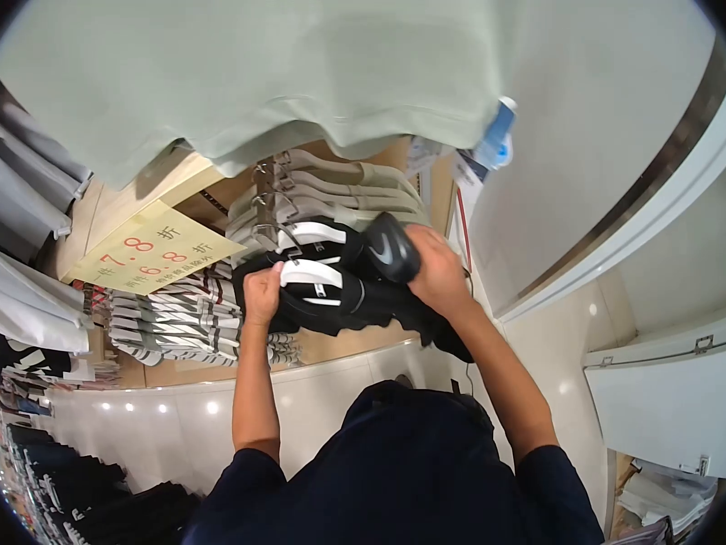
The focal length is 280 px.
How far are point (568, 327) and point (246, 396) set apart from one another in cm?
138.3

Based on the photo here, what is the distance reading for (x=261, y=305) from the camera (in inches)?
18.20

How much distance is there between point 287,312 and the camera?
0.675 metres

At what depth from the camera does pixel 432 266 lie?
38.3 cm

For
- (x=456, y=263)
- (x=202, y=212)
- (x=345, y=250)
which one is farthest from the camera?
(x=202, y=212)

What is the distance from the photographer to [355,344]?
60.13 inches

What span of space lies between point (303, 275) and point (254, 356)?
7.20 inches

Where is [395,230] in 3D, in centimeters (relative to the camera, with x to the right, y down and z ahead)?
(4.4, -5.8, 38.0)

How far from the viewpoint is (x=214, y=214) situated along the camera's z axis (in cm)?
72.1

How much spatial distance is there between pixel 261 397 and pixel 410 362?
3.906ft

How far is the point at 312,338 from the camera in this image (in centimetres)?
152.2

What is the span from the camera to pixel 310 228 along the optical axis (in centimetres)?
43.3

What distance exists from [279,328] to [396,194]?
1.538ft

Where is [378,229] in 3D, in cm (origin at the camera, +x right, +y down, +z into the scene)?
(2.2, -6.0, 38.5)

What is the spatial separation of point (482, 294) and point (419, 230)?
1284mm

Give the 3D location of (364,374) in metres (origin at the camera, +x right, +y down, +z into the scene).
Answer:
(0.007, 0.597, 1.553)

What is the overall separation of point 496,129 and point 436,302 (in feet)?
0.918

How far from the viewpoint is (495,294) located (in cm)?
156.6

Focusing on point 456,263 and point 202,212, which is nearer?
point 456,263

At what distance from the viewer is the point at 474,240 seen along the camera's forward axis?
1.521 metres

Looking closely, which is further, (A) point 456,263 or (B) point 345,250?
(B) point 345,250

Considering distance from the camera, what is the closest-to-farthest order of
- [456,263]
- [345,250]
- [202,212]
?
[456,263] → [345,250] → [202,212]
